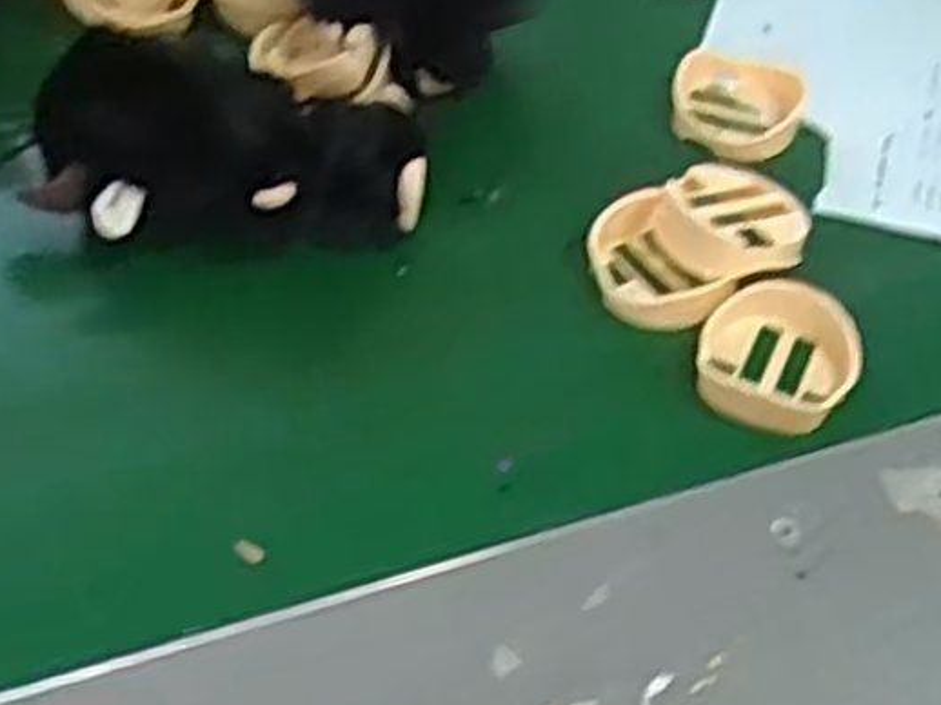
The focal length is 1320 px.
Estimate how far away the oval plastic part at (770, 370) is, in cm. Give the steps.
Edges: (694, 357), (864, 357)
Real size ≈ 6.1 cm
Size in the image = 864 - 694 = 170 px
Depth = focal length × real size / size in the image = 1320 × 6.1 / 170 = 47.4 cm
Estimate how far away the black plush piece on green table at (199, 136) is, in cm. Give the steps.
Edges: (31, 127), (428, 173)
Real size ≈ 14.5 cm
Size in the image = √((428 - 31)² + (173 - 127)²) = 400 px
Depth = focal length × real size / size in the image = 1320 × 14.5 / 400 = 47.9 cm
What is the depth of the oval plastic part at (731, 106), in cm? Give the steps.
Edges: (671, 104), (807, 104)
Real size ≈ 5.8 cm
Size in the image = 807 - 671 = 136 px
Depth = focal length × real size / size in the image = 1320 × 5.8 / 136 = 56.3 cm
